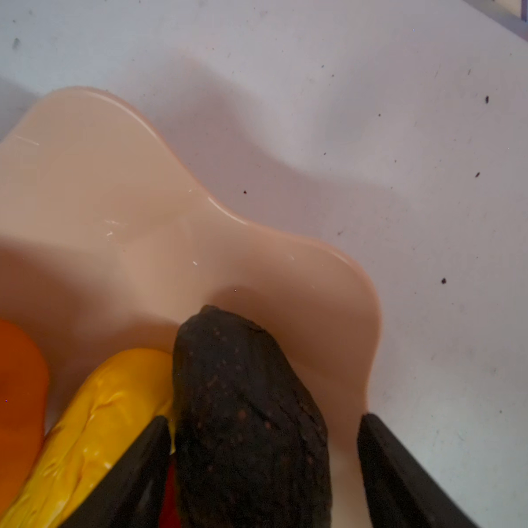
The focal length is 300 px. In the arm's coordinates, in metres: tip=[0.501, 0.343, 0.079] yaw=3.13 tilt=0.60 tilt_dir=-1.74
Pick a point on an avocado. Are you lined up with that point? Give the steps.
Avocado: at (242, 401)
Spot straight below the gripper: (259, 431)
Error right in the picture ≈ -0.005 m
Error up in the picture ≈ 0.011 m
Picture right, in the arm's axes = (cos(yaw), sin(yaw)) = (cos(3.13), sin(3.13)) = (-1.000, 0.012)
Picture up, in the arm's axes = (-sin(yaw), cos(yaw)) = (-0.012, -1.000)
Move = error right × picture right + error up × picture up = -0.005 × (-1.000, 0.012) + 0.011 × (-0.012, -1.000) = (0.005, -0.011) m
Goal = tip + move = (0.501, 0.343) + (0.005, -0.011) = (0.506, 0.332) m
Distance to move = √(0.005² + (-0.011)²) = 0.012 m
Lined up (within 0.02 m)? 0.012 < 0.02, so yes
